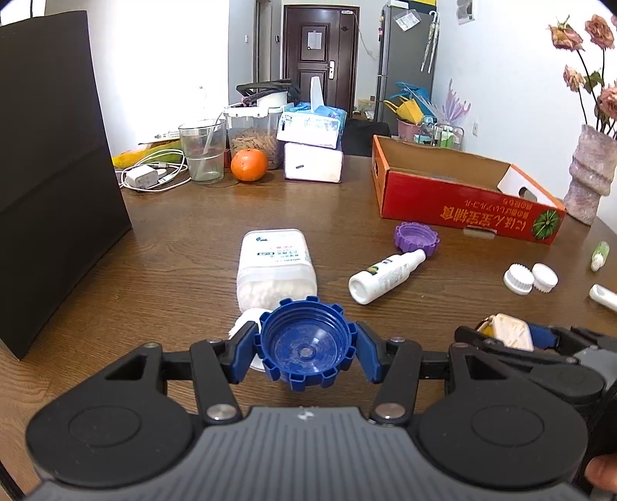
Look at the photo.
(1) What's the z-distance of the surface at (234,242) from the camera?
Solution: around 32.6 centimetres
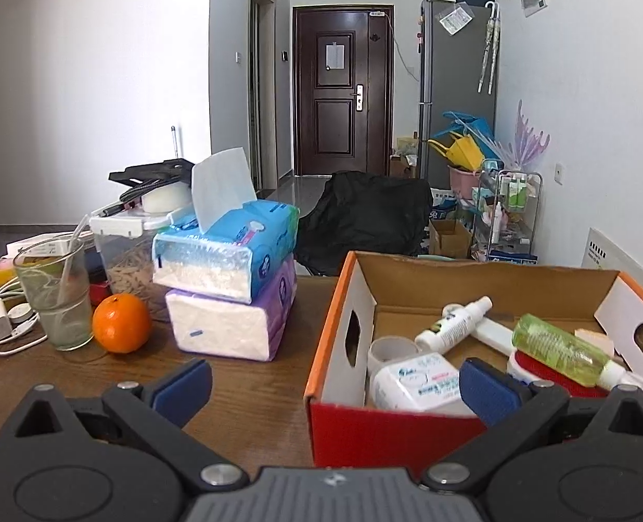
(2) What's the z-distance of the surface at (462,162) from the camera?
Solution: around 231.5 centimetres
